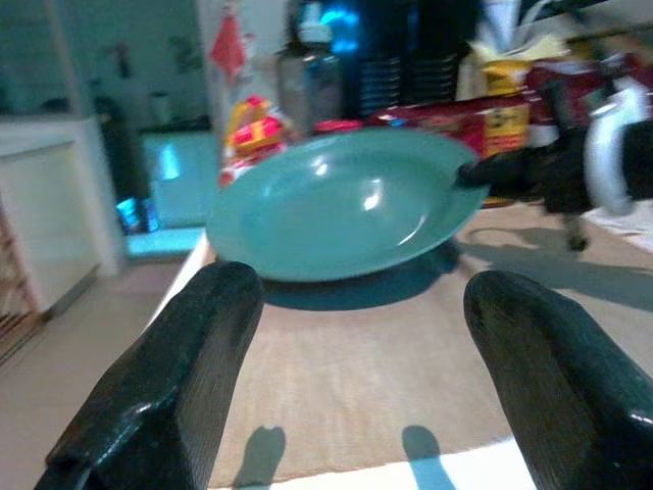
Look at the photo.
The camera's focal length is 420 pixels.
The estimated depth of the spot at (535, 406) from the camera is 7.4 centimeters.
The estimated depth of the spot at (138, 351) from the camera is 6.5 centimeters.
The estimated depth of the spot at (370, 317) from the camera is 25.6 centimeters.
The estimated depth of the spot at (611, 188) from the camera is 22.7 centimeters.
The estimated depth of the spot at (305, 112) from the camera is 56.3 centimeters.
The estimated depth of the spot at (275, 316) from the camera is 26.3 centimeters.
